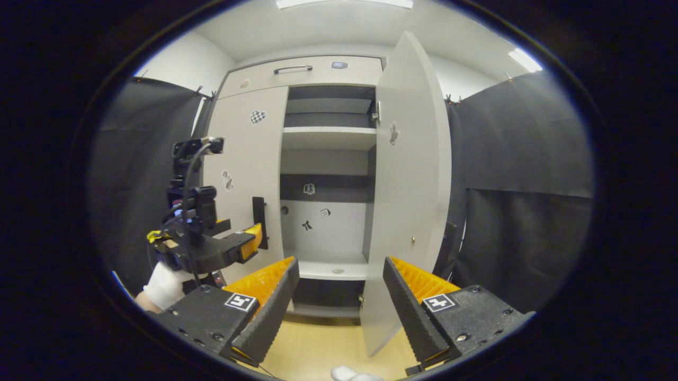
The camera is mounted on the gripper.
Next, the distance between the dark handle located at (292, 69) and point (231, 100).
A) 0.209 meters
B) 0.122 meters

A

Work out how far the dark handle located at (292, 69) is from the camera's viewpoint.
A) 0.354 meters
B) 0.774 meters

A

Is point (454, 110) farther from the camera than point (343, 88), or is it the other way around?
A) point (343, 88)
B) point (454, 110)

B

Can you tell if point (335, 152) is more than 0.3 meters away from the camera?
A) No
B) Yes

B

